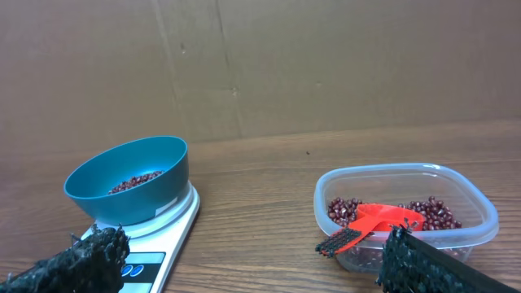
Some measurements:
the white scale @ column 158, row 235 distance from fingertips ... 29 centimeters.
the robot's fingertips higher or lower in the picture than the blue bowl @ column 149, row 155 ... Lower.
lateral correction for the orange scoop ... Right: 12 centimeters.
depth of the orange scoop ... 26 centimeters.
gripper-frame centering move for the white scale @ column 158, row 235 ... Left: 13 centimeters, then down: 18 centimeters.
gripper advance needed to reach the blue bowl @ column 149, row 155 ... 33 centimeters.
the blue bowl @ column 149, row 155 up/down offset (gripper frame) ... Down: 13 centimeters.
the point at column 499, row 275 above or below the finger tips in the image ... Below.
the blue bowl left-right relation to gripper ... Left.
